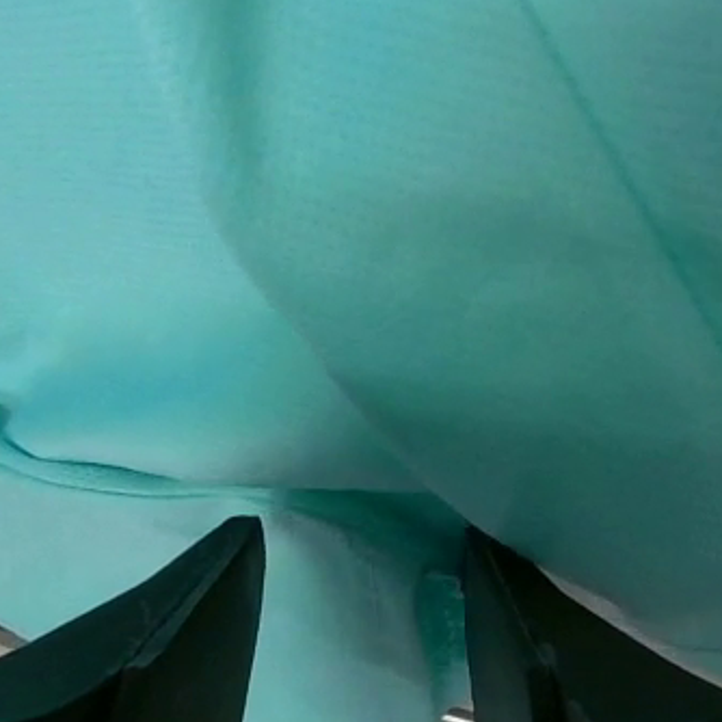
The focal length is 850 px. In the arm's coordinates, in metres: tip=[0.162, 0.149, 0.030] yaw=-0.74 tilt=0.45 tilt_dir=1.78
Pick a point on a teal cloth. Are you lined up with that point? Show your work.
Teal cloth: at (651, 251)
Going straight down, the gripper lands at: (393, 495)
Error right in the image ≈ 0.039 m
Error up in the image ≈ 0.057 m
Image right, in the arm's axes = (cos(yaw), sin(yaw)) = (cos(-0.74), sin(-0.74)) = (0.738, -0.674)
Image up, in the arm's axes = (-sin(yaw), cos(yaw)) = (0.674, 0.738)
Move = error right * image right + error up * image up = 0.039 * (0.738, -0.674) + 0.057 * (0.674, 0.738) = (0.067, 0.016) m
Target = tip + move = (0.162, 0.149) + (0.067, 0.016) = (0.229, 0.165) m
Length of the move = sqrt(0.067^2 + 0.016^2) = 0.069 m
Lined up (within 0.02 m)? 0.069 >= 0.02, so no
